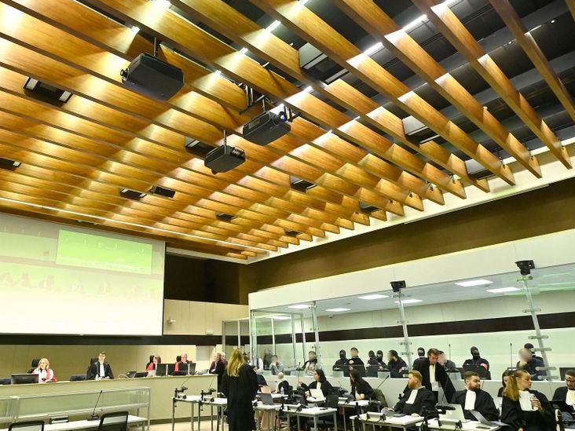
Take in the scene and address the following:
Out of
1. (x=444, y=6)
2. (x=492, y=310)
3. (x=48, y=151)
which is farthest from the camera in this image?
(x=492, y=310)

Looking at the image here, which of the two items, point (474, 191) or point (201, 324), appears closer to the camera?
point (474, 191)

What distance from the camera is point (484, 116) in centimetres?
600

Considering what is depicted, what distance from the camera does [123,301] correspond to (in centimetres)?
1057

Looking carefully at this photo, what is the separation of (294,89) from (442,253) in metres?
6.23

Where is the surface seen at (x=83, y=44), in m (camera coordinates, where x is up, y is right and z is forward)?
(1.85, -2.21, 4.40)

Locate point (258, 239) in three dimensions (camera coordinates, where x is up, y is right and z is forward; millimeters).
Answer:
(-689, -859, 12008)

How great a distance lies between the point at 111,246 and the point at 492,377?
29.5 ft

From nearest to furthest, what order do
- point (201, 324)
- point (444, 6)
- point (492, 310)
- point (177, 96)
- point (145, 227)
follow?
point (444, 6) < point (177, 96) < point (492, 310) < point (145, 227) < point (201, 324)

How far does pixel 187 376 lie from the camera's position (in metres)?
10.3

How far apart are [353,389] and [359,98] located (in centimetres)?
536

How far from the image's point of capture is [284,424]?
950 cm

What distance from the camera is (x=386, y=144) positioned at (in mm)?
6709

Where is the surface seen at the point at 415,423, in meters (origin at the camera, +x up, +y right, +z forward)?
(-2.56, 1.56, 5.32)

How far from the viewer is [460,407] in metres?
5.20

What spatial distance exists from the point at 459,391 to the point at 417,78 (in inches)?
193

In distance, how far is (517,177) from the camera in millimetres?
8678

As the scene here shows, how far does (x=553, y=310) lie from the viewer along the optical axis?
728 cm

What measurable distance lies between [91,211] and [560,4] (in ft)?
29.0

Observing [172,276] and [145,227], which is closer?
[145,227]

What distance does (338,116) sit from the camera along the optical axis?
5.77 metres

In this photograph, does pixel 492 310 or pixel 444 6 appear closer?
pixel 444 6

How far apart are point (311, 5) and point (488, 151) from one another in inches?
180
